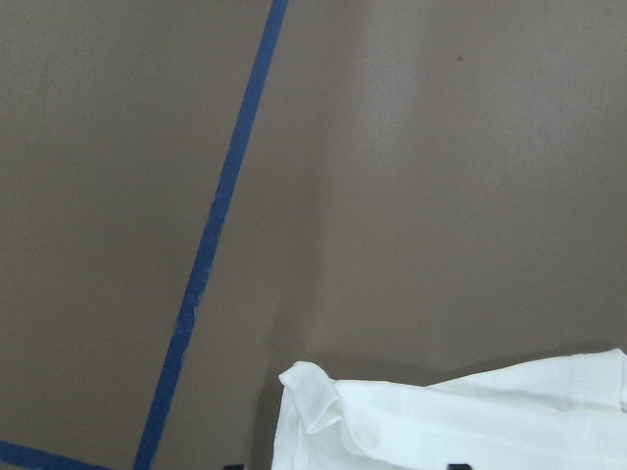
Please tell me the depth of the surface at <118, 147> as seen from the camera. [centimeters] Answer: 26.7 cm.
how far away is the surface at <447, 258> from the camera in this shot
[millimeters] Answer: 263 mm.
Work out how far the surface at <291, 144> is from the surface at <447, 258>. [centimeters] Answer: 11.3 cm.
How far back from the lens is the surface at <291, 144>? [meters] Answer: 0.273 m.
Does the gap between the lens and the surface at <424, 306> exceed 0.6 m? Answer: No.
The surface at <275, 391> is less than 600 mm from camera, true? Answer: Yes.
